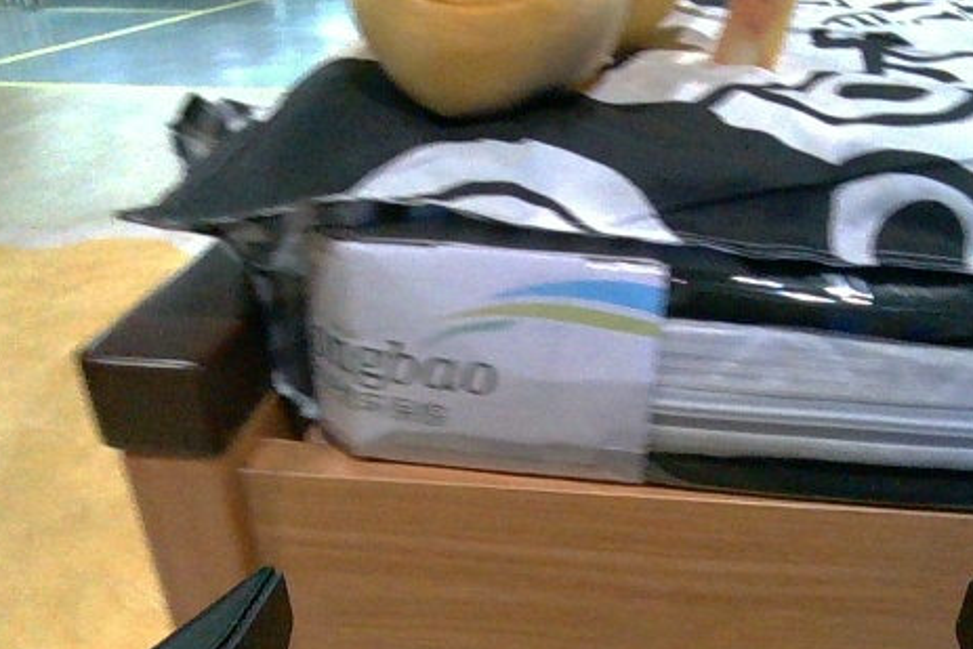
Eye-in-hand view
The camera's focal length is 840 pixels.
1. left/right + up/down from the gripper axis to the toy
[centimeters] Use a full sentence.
For the TCP to aim directly at the toy, the required in-plane correction is 2.2 centimeters to the left and 5.5 centimeters up.
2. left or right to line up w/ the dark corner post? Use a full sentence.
Measured against the claw, the dark corner post lies left.
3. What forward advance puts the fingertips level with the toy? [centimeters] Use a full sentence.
The approach depth from the fingertips to the toy is about 21.3 centimeters.
